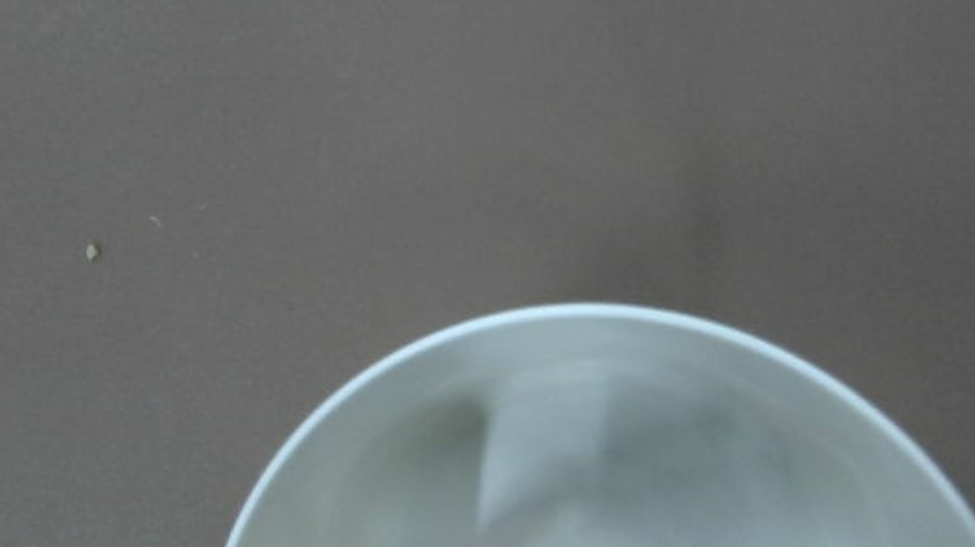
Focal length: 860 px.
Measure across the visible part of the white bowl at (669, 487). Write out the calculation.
Actual size ≈ 11.9 cm
Opposite edges: (244, 505), (966, 505)
Size in pixels = 966 - 244 = 722 px
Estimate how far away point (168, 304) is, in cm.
18.7
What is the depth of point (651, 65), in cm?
17.2
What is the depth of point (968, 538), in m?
0.136
